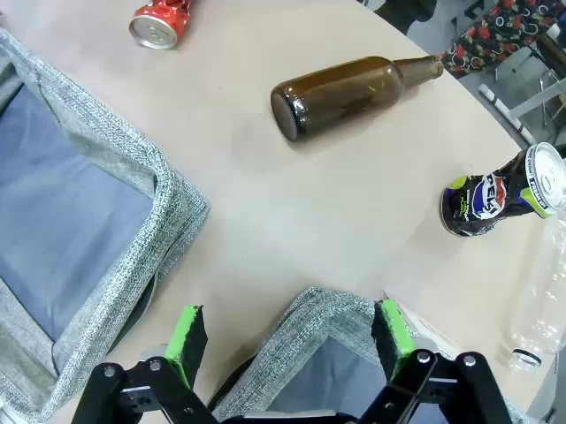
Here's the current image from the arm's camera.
From the camera, how far is the basket at (328, 309)?
A. 0.444 m B. 0.962 m C. 0.205 m
Answer: C
Given the spot at (376, 34) and the spot at (214, 369), return the one closer to the camera.
A. the spot at (376, 34) B. the spot at (214, 369)
Answer: B
How much more distant than the spot at (163, 29) is the spot at (524, 55)?
A. 1.354 m B. 2.314 m C. 0.792 m
Answer: A
